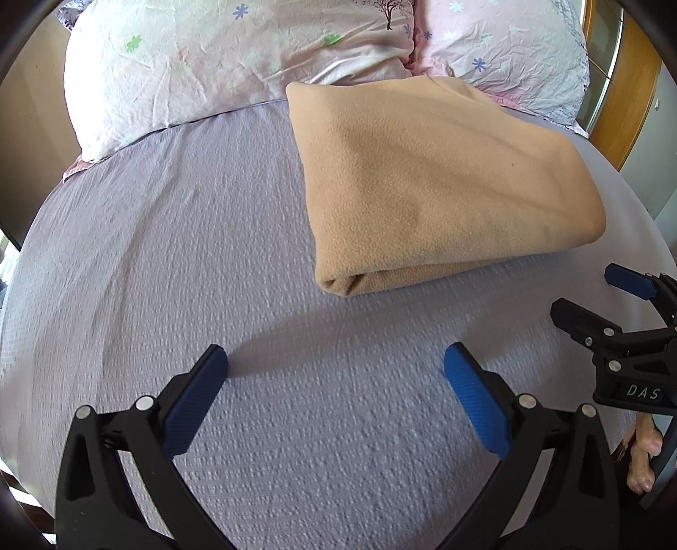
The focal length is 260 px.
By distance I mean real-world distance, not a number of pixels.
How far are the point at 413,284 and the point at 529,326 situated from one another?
3.16 inches

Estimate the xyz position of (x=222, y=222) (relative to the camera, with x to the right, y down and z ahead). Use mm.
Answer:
(-77, -37, 162)

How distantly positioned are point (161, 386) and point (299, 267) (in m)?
0.104

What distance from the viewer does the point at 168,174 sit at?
19.4cm

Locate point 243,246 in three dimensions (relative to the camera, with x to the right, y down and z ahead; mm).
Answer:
(-57, -19, 152)

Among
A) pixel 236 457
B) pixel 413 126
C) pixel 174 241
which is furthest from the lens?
pixel 174 241

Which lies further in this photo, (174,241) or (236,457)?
(174,241)

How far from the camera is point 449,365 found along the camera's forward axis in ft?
0.351

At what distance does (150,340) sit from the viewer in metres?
0.119

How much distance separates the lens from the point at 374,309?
5.18 inches

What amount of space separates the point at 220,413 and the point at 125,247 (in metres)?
0.147

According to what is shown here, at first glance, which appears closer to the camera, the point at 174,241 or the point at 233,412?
the point at 233,412

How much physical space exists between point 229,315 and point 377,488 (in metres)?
0.113

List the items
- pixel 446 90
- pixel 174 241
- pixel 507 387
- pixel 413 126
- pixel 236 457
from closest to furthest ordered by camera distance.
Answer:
pixel 507 387 → pixel 236 457 → pixel 413 126 → pixel 174 241 → pixel 446 90

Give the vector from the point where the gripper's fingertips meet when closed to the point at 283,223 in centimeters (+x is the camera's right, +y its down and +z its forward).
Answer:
(-3.3, -6.8, 3.0)

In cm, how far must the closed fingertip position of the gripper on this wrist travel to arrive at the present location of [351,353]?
1.3

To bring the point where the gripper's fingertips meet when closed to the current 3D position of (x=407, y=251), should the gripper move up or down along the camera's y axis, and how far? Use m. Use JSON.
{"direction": "up", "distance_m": 0.046}

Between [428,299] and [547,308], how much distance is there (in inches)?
3.54

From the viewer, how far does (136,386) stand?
10.4cm

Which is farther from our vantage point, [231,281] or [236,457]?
[231,281]

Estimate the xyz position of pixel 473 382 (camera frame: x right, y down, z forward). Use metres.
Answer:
(0.052, 0.040, 0.083)

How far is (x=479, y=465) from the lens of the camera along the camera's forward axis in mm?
88

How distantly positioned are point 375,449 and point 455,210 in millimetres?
117

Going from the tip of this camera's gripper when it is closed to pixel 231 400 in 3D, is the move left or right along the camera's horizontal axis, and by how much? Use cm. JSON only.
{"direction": "left", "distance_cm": 5.0}

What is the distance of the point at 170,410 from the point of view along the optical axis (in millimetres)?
62

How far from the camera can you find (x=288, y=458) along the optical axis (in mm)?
94

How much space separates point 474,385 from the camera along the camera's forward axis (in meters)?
0.082
